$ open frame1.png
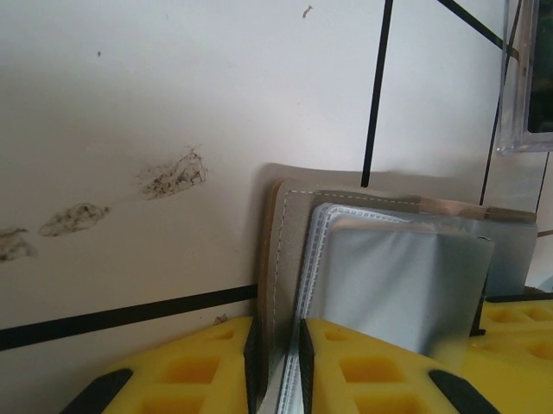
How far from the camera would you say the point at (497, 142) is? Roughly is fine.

7 inches

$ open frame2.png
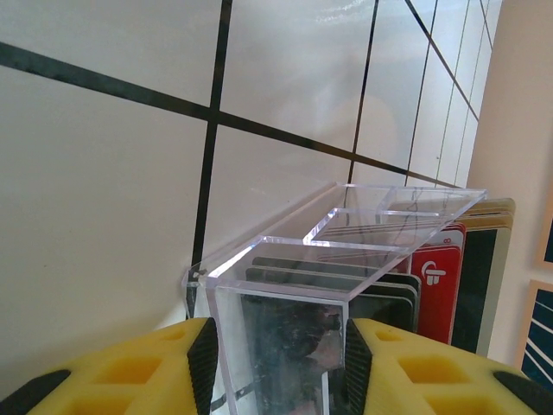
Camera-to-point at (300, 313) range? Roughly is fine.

4 inches

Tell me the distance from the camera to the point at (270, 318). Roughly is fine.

4 inches

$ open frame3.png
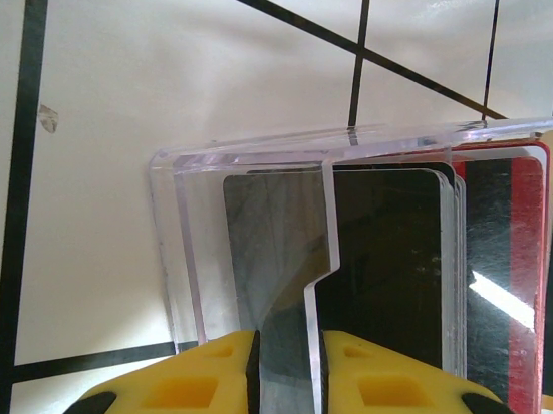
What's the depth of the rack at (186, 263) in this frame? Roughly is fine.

4 inches

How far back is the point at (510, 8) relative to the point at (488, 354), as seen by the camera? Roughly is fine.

4 inches

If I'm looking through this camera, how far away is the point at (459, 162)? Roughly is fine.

4 inches

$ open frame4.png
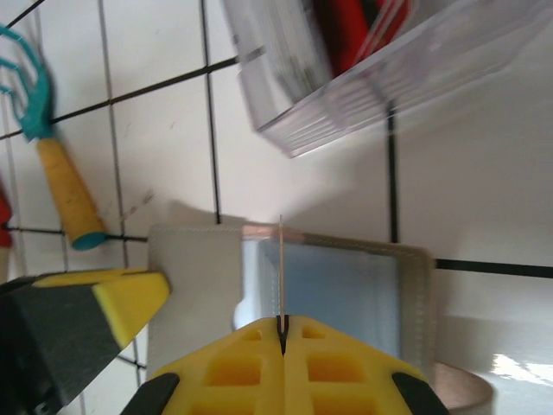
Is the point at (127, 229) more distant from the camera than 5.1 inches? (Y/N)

Y

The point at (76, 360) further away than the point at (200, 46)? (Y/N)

N

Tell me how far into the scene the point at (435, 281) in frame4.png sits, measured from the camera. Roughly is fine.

5 inches

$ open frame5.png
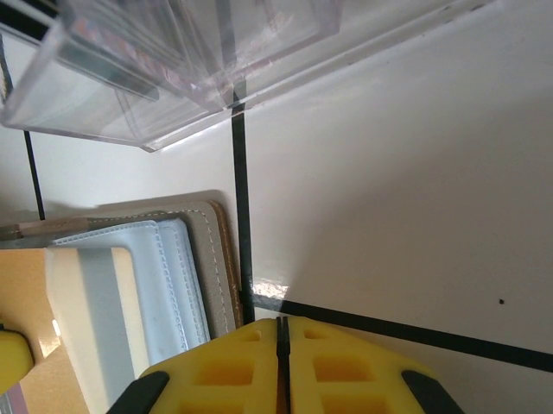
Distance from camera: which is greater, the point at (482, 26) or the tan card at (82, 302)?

the tan card at (82, 302)

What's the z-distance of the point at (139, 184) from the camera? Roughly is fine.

4 inches

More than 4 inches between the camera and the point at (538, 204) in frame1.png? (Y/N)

Y

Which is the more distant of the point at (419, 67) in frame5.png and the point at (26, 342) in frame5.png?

the point at (26, 342) in frame5.png

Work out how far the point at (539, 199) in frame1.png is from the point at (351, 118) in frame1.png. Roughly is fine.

8 inches

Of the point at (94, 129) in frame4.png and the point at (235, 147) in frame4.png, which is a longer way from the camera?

the point at (94, 129) in frame4.png

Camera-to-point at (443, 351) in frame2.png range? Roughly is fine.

3 inches

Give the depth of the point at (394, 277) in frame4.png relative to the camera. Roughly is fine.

6 inches

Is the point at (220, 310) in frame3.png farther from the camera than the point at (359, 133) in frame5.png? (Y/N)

Y

